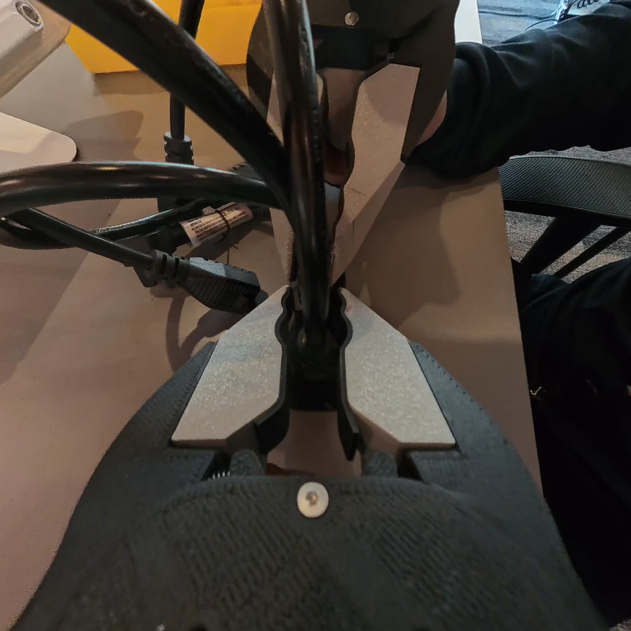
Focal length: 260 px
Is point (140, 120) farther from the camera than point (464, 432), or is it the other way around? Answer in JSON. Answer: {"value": "point (140, 120)"}
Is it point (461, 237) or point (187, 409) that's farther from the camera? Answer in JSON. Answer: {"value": "point (461, 237)"}
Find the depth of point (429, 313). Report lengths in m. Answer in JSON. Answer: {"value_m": 0.197}
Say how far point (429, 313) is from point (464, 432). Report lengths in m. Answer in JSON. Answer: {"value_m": 0.142}
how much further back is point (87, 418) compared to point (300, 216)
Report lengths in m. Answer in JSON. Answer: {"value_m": 0.091}
